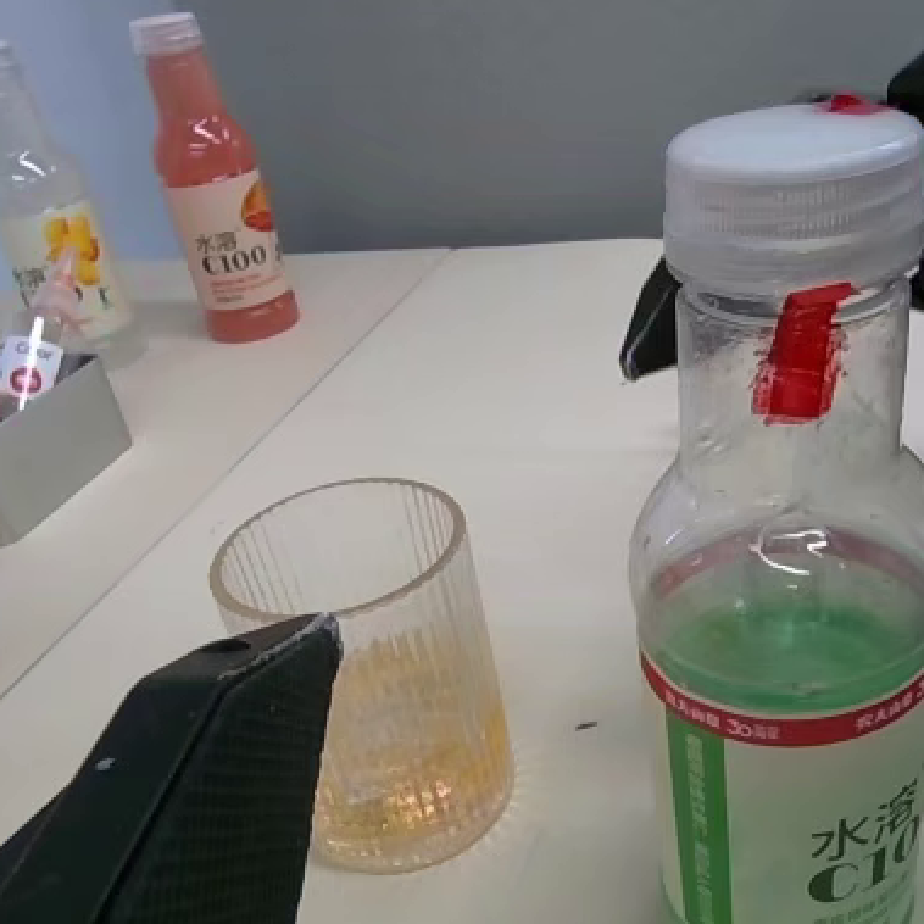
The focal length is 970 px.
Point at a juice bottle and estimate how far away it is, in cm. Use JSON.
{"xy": [206, 164], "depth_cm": 59.4}
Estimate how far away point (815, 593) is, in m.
0.166
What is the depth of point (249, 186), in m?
0.615
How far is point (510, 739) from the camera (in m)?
0.311
